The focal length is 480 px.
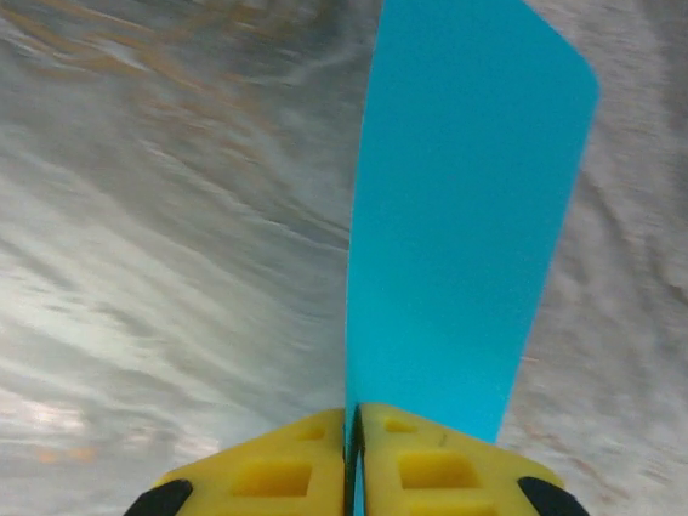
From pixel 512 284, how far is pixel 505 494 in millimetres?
95

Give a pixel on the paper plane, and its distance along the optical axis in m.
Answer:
[459,200], 0.136 m

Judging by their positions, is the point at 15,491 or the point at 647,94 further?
the point at 647,94

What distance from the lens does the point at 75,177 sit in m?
0.102

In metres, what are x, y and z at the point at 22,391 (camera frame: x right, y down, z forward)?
(-0.071, 0.030, 0.105)

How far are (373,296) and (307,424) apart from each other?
0.178 feet

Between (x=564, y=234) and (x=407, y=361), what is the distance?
66 millimetres

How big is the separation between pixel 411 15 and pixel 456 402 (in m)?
0.113

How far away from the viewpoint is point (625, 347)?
168 mm

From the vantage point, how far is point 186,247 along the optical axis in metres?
0.112

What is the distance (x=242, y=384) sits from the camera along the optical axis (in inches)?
4.81

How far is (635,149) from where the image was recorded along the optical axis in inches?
6.12

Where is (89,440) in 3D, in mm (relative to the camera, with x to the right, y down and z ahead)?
(-60, 43, 112)

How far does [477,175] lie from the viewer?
0.137 metres

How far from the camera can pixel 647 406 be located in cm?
17.6

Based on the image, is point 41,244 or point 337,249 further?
point 337,249

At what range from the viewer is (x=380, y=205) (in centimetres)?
12.9

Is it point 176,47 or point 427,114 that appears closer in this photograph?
point 176,47
